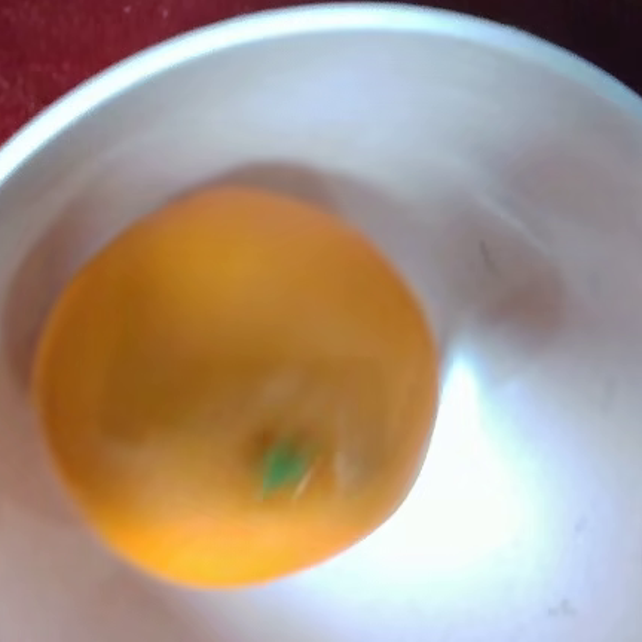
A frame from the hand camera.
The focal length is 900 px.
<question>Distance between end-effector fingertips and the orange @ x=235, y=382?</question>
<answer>I'd put it at 38 mm.</answer>
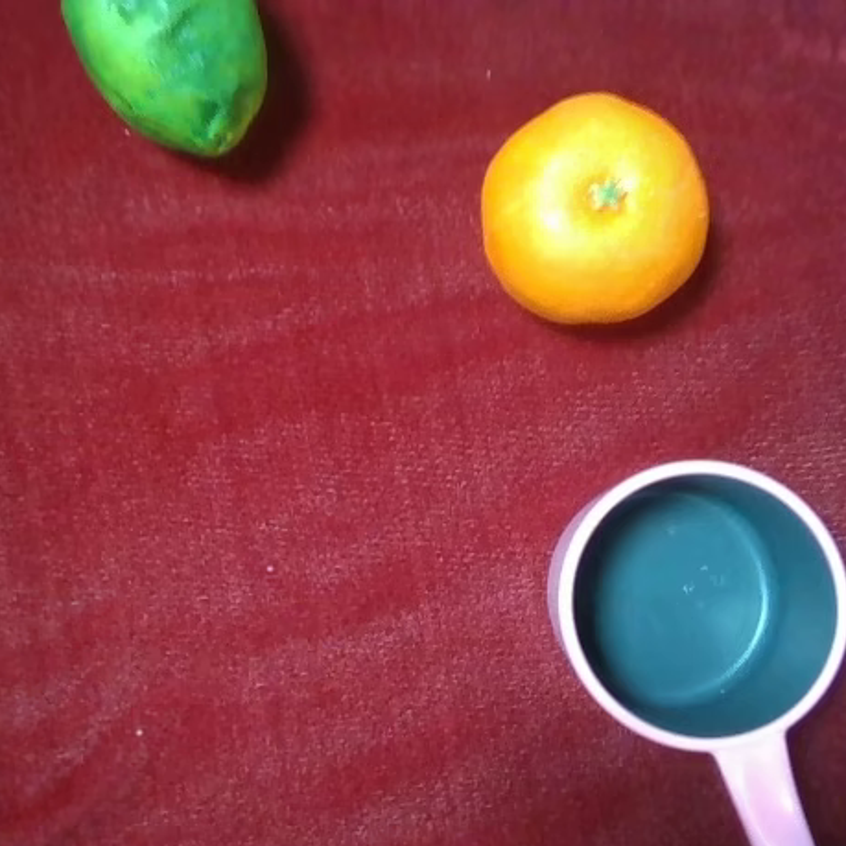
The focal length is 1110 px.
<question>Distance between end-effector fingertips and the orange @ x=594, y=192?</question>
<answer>I'd put it at 261 mm.</answer>
